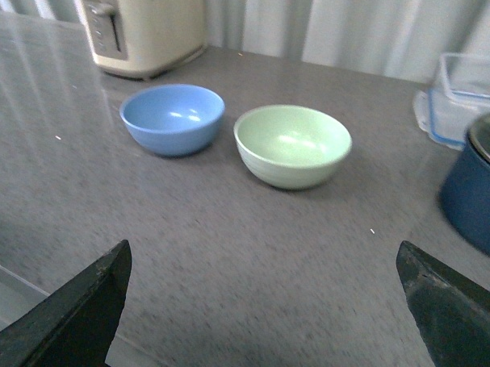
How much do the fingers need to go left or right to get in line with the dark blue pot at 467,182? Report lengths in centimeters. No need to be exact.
Approximately 23 cm right.
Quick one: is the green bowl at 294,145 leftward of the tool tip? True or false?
False
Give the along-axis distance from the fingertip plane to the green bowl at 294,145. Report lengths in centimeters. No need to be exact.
32 cm along the approach axis.
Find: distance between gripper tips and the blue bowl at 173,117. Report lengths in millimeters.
My estimate: 409 mm.
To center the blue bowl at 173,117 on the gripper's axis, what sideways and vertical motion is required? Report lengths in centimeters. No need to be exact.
You'd move 10 cm left and 9 cm down.
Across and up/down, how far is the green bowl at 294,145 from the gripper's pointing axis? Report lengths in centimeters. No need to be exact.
Go 7 cm right and 11 cm down.
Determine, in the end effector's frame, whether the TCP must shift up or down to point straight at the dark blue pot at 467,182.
The gripper should go down.
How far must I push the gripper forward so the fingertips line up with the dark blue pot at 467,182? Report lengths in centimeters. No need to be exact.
It's 20 cm.
